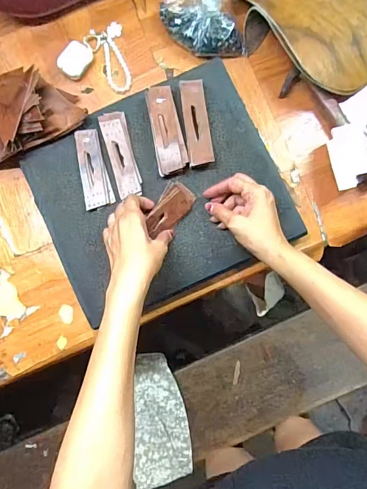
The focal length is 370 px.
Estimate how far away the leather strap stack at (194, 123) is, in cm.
51.6
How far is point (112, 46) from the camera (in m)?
0.562
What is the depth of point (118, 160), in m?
0.510
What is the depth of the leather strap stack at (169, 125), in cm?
51.7
